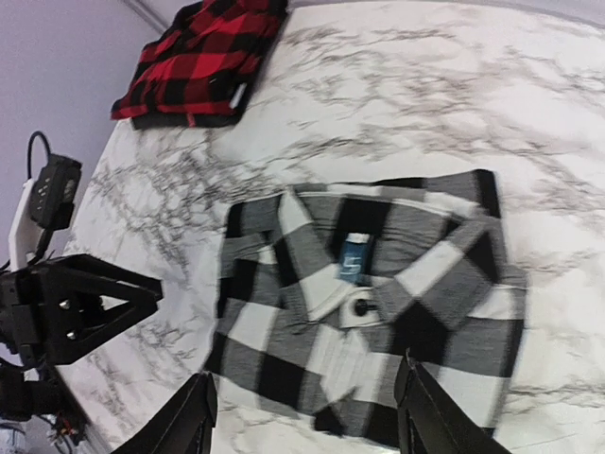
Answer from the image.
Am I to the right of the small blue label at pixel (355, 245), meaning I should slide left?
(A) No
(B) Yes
A
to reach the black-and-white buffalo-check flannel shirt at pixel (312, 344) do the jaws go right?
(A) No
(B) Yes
B
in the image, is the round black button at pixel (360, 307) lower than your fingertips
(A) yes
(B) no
B
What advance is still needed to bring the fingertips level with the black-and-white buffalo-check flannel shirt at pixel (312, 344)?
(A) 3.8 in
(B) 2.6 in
A
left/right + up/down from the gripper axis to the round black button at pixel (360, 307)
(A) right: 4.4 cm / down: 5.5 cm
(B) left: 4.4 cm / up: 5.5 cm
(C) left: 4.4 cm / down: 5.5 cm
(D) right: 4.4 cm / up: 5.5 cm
A
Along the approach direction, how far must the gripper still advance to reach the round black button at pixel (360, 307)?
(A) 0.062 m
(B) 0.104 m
B
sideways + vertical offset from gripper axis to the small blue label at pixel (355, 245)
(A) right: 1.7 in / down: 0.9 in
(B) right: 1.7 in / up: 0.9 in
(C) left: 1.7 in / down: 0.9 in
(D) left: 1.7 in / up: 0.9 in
A
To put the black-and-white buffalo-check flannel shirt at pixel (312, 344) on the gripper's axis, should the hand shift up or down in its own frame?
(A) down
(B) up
A
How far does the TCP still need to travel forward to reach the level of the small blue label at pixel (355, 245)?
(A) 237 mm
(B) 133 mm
B
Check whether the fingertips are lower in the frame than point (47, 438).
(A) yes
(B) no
B
